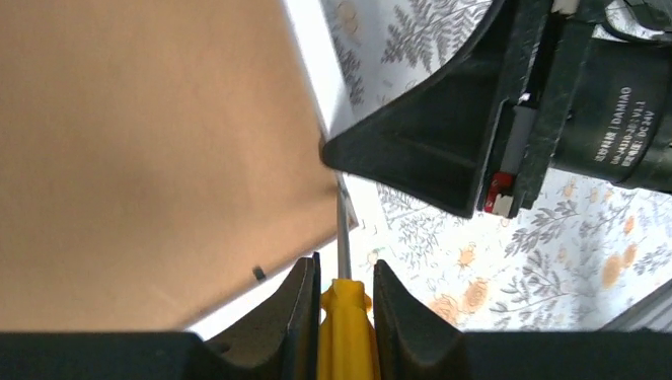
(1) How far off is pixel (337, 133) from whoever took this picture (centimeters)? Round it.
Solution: 22 cm
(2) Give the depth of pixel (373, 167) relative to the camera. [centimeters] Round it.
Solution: 21 cm
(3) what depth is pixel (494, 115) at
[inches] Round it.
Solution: 7 in
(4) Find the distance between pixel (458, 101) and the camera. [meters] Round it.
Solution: 0.18 m
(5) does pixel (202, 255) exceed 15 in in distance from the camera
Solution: no
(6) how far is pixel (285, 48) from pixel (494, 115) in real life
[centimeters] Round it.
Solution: 10 cm
